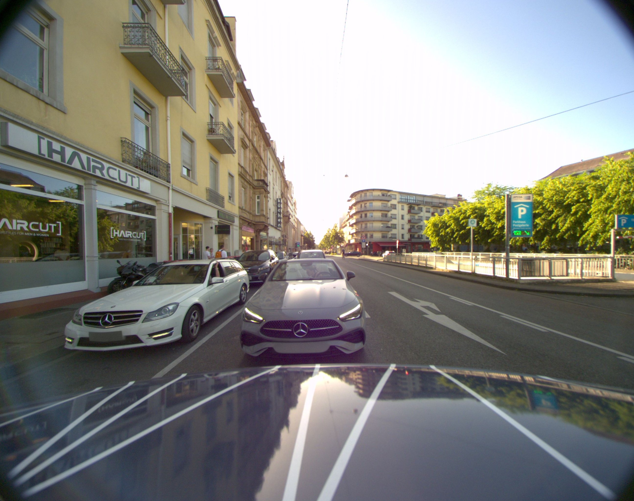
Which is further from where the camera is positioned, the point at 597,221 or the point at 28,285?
the point at 597,221

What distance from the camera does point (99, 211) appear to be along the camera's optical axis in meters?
7.12

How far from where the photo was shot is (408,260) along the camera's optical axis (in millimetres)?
21130

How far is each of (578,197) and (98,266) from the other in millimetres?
28726

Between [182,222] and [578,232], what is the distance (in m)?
27.8

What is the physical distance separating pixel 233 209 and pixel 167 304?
50.8 ft

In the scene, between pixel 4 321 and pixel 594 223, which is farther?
pixel 594 223

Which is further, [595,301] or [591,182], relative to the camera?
[591,182]

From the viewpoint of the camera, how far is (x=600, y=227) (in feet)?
48.8

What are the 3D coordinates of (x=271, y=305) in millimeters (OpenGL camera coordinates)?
(-692, -786, -3323)

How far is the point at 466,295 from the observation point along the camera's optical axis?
8.22 metres

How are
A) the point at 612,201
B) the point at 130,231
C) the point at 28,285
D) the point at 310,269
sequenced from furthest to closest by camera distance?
the point at 612,201
the point at 130,231
the point at 28,285
the point at 310,269

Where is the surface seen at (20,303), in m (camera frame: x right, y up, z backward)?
(-6.97, -1.18, -5.21)

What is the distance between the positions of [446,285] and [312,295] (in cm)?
919

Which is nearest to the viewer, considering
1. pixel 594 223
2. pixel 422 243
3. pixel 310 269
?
pixel 310 269

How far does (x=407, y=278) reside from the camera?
41.5 feet

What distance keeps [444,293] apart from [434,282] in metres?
3.02

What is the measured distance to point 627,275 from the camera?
463 inches

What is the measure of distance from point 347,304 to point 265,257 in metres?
8.89

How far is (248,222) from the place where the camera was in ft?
70.1

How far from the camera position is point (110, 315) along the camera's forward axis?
3402 mm

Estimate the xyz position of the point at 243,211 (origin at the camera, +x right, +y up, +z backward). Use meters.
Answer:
(-6.76, 3.70, -20.04)

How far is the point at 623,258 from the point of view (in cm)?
1433
